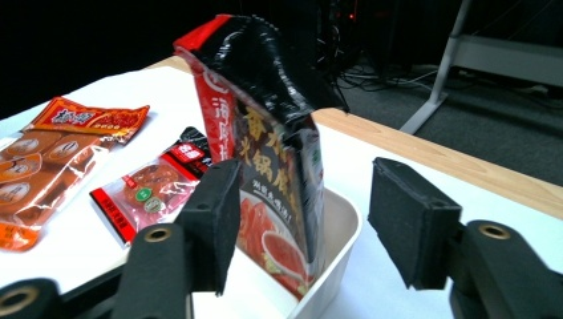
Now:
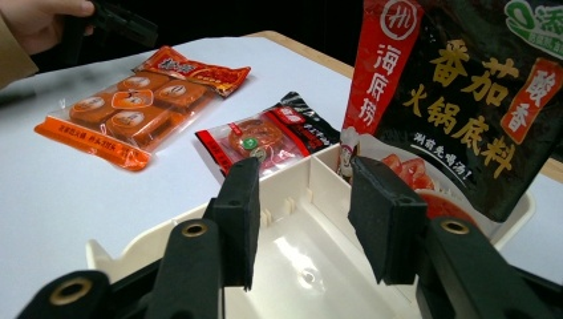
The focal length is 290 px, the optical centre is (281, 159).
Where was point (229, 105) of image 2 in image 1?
[127, 153]
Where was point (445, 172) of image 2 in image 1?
[278, 215]
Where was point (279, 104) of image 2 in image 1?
[178, 141]
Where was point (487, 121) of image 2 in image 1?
[286, 173]
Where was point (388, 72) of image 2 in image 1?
[226, 122]
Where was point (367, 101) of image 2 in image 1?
[222, 147]
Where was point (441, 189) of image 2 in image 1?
[279, 230]
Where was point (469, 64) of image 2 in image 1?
[264, 122]
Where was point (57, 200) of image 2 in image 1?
out of view
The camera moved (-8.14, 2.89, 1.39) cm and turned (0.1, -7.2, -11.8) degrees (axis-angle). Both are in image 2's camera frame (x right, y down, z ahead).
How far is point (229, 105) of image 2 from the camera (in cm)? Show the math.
Match in image 1: (127, 153)
Lens distortion: small
Corrected for the turn = (127, 153) rotated by (-0.1, 7.2, 11.8) degrees = (175, 128)
Shift in x = 175 − 229 = -54 px
Pixels from centre = 175 − 281 = -106 px
Depth = (focal length × move right − pixels from centre × move ahead) / shift = (290 × (-8.14) − (-106) × 1.39) / (-54) = (-2360.6 − (-147.34)) / (-54) = -2213.26 / (-54) = 41.0 cm
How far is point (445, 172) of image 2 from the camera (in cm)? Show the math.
Match in image 1: (278, 215)
Lens distortion: small
Corrected for the turn = (278, 215) rotated by (-0.1, 7.2, 11.8) degrees = (303, 218)
Shift in x = 303 − 445 = -142 px
Pixels from centre = 303 − 281 = 22 px
Depth = (focal length × move right − pixels from centre × move ahead) / shift = (290 × (-8.14) − 22 × 1.39) / (-142) = (-2360.6 − 30.58) / (-142) = -2391.18 / (-142) = 16.8 cm
